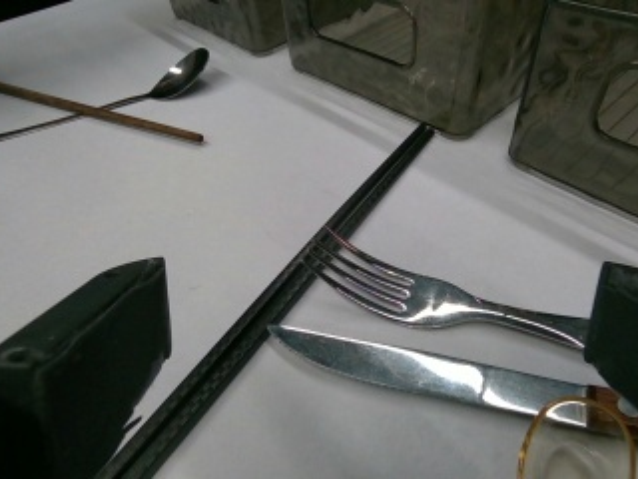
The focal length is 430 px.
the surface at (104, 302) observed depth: 2.7 inches
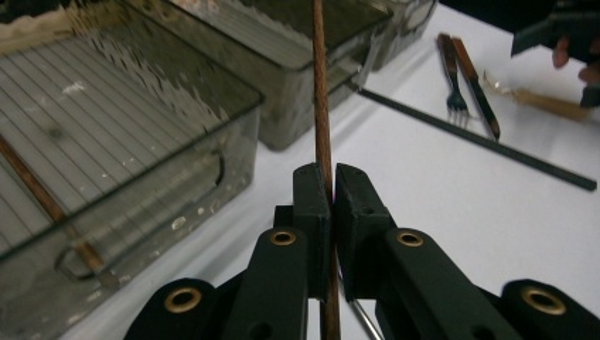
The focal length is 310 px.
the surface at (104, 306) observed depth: 6.3 inches
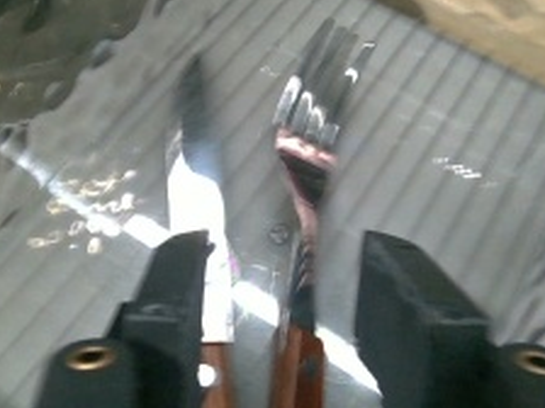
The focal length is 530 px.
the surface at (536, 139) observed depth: 8.0 inches
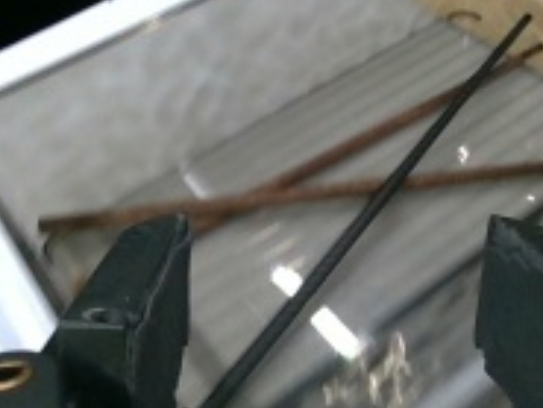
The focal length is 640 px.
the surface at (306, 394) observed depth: 5.6 inches
